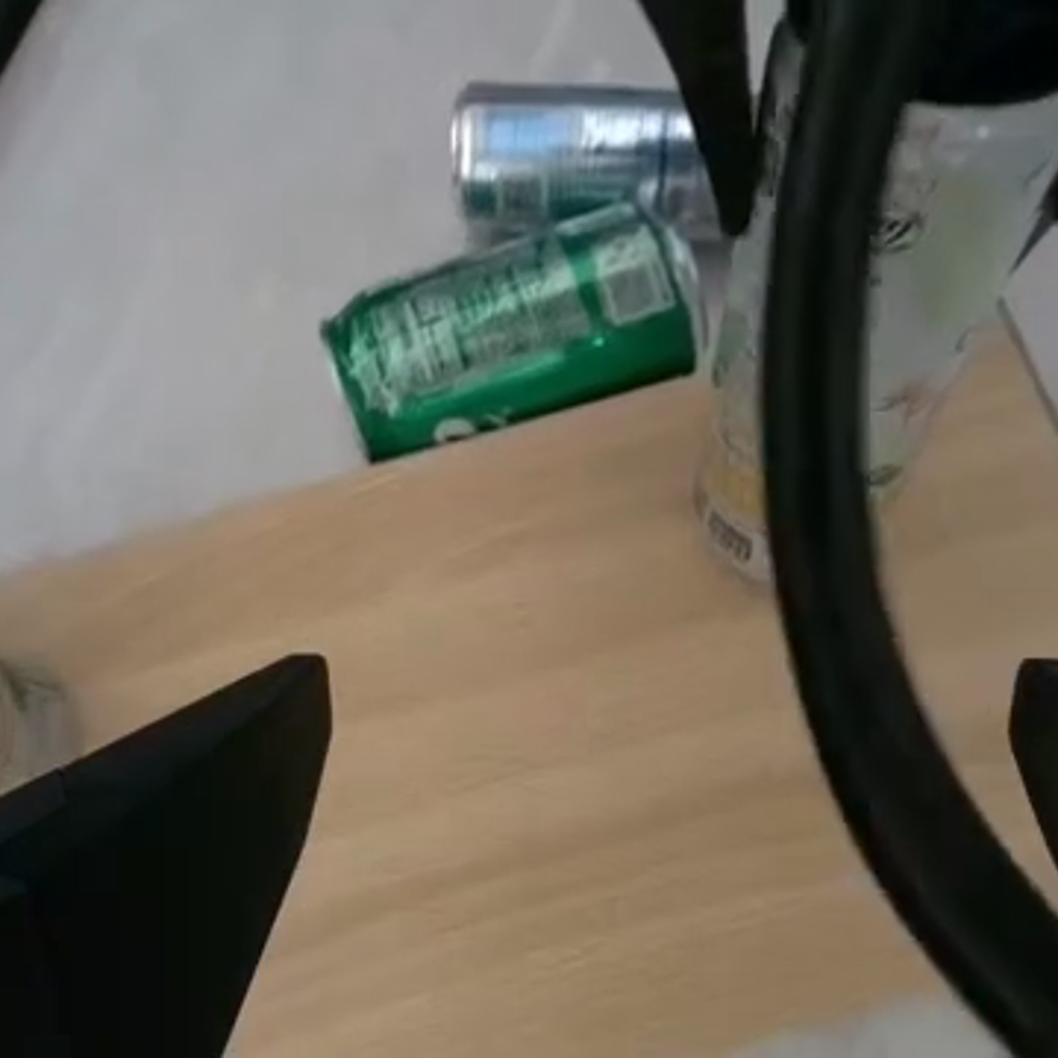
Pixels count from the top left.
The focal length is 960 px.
Left/right direction to push the white can located at (983, 157) to the green can located at (556, 318): left.
the green can located at (556, 318) is the destination; in depth from the camera, the white can located at (983, 157) goes farther
